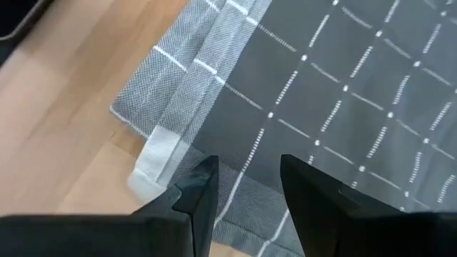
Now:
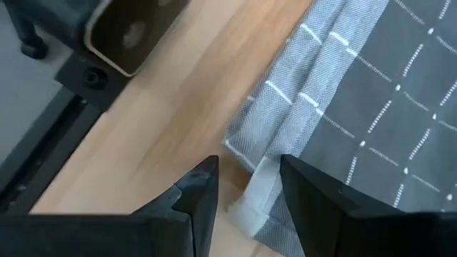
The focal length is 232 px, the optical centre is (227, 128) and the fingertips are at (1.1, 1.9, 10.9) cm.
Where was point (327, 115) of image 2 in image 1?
[230, 84]
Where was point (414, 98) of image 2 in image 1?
[323, 69]
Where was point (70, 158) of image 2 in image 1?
out of view
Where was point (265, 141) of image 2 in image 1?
[159, 109]
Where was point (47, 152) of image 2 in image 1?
out of view
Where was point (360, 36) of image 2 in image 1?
[261, 5]
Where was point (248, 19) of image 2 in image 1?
out of view
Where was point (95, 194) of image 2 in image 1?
out of view
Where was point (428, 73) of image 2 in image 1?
[336, 45]
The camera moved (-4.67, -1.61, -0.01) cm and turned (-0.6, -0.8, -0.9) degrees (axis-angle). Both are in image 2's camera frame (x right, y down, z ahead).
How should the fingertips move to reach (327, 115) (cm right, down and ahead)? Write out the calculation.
Match in image 1: (230, 84)
Lens distortion: small
With the camera's turn undone = (230, 84) rotated by (0.6, 0.8, 0.9) degrees = (234, 82)
Disparity in x = 234 − 327 = -93 px
Pixels from centre = 234 − 227 = 7 px
Depth = (focal length × move right − pixels from centre × move ahead) ÷ disparity = (232 × (-4.67) − 7 × (-0.01)) ÷ (-93) = (-1083.44 − (-0.07)) ÷ (-93) = -1083.37 ÷ (-93) = 11.6 cm
Right of the camera = (x − centre x) × depth ÷ focal length = (327 − 227) × 11.6 ÷ 232 = 5.0 cm
Down from the camera = (y − centre y) × depth ÷ focal length = (115 − 128) × 11.6 ÷ 232 = -0.6 cm
From the fingertips = (right, down, depth) − fingertips = (5.0, -0.6, 11.6) − (1.1, 1.9, 10.9) = (3.9, -2.5, 0.7) cm
Between the fingers? no
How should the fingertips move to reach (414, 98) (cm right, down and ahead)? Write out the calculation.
Match in image 1: (323, 69)
Lens distortion: small
With the camera's turn undone = (323, 69) rotated by (0.6, 0.8, 0.9) degrees = (328, 68)
Disparity in x = 328 − 414 = -86 px
Pixels from centre = 328 − 227 = 101 px
Depth = (focal length × move right − pixels from centre × move ahead) ÷ disparity = (232 × (-4.67) − 101 × (-0.01)) ÷ (-86) = (-1083.44 − (-1.01)) ÷ (-86) = -1082.43 ÷ (-86) = 12.6 cm
Right of the camera ≈ 10.3 cm
Down from the camera ≈ -1.7 cm
From the fingertips = (right, down, depth) − fingertips = (10.3, -1.7, 12.6) − (1.1, 1.9, 10.9) = (9.2, -3.6, 1.7) cm
Between the fingers? no
